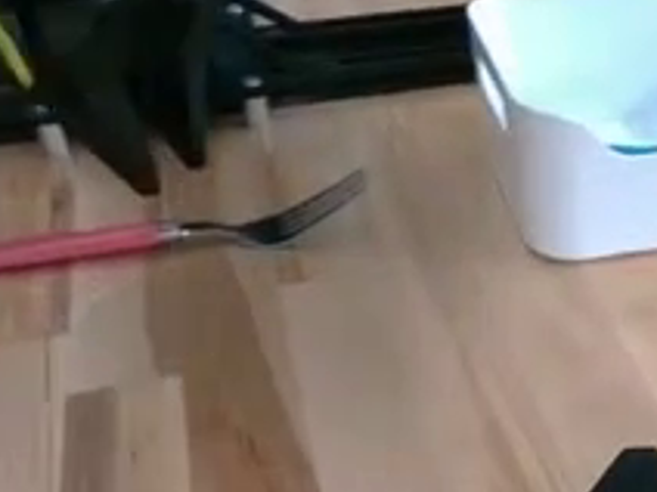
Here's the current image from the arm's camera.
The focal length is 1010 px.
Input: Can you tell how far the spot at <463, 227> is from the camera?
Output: Relative to the camera, the spot at <463, 227> sits at a depth of 19 inches.
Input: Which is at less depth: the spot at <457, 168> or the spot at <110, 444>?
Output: Looking at the spot at <457, 168> and the spot at <110, 444>, what sits nearer the lens is the spot at <110, 444>.
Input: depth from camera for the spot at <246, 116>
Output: The depth of the spot at <246, 116> is 24 inches.
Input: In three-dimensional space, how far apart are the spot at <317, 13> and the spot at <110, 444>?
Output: Measured in 3D, the distance from the spot at <317, 13> to the spot at <110, 444> is 16 inches.
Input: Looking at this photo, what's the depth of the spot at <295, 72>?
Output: The distance between the lens and the spot at <295, 72> is 24 inches.
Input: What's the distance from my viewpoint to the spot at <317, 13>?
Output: The camera sees the spot at <317, 13> at a depth of 29 inches.
